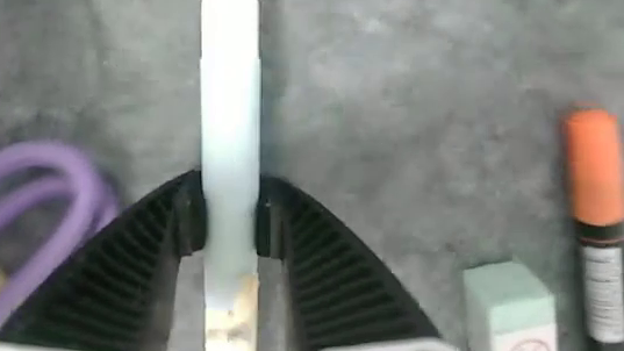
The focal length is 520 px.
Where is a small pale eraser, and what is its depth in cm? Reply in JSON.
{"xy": [511, 317], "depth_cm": 12.0}
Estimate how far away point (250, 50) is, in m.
0.103
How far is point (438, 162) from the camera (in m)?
0.124
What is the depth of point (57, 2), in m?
0.108
